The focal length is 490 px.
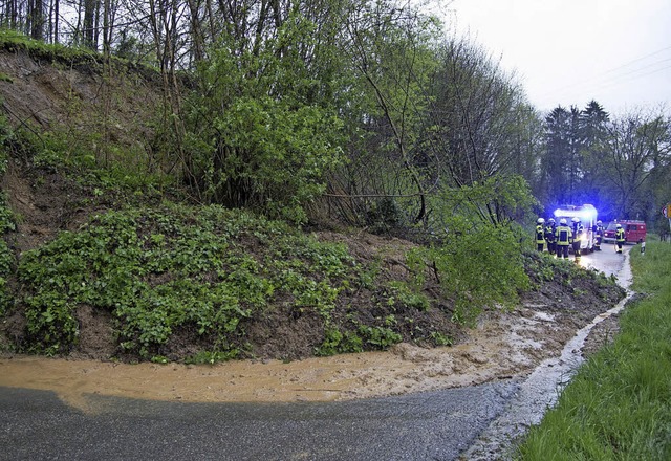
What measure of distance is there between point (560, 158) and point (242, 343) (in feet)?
176

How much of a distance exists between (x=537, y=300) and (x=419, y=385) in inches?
251

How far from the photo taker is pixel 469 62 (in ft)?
58.5

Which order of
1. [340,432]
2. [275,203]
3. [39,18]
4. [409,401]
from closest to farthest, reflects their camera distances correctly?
[340,432], [409,401], [275,203], [39,18]

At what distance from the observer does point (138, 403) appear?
4.80 metres

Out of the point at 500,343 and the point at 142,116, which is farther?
the point at 142,116

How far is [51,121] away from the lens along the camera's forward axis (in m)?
9.81

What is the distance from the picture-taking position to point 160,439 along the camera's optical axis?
404cm

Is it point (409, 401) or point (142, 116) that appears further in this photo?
point (142, 116)

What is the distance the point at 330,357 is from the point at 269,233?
333cm

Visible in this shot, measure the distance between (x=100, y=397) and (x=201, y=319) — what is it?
165 centimetres

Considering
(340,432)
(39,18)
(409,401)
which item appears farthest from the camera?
(39,18)

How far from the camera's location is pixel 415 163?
1509cm

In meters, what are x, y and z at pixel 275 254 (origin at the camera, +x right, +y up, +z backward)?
(-1.03, -0.40, -8.45)

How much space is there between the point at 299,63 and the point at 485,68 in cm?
1324

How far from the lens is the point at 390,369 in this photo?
634cm

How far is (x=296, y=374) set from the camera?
5953 millimetres

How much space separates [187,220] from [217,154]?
2156 mm

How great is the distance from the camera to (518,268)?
809 cm

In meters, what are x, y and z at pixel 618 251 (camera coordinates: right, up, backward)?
(15.41, -1.17, -26.98)

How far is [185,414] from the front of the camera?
4.61 metres

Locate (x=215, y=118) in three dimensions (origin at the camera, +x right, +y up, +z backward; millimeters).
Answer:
(-2291, 2131, -9445)

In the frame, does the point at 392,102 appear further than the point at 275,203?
Yes
